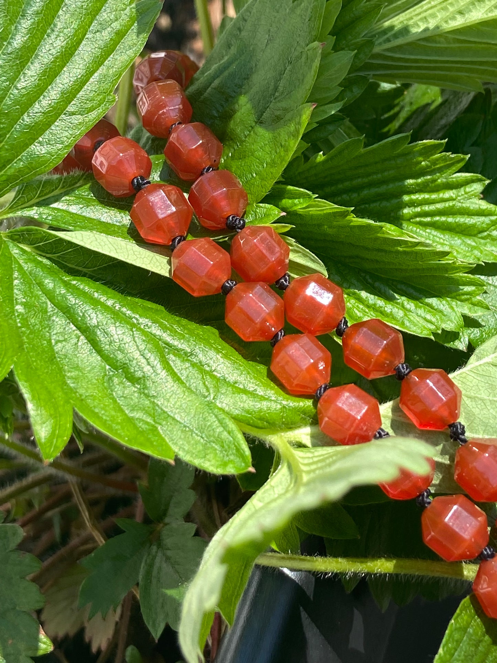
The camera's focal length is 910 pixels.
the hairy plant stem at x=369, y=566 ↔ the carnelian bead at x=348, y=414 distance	2.5 centimeters
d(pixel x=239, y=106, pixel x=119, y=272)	3.4 centimeters
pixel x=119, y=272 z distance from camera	15.2 centimeters
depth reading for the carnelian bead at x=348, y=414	14.0 centimeters
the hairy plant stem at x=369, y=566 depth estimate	14.4 centimeters
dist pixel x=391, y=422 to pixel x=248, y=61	6.4 centimeters
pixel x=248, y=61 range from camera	15.1 centimeters
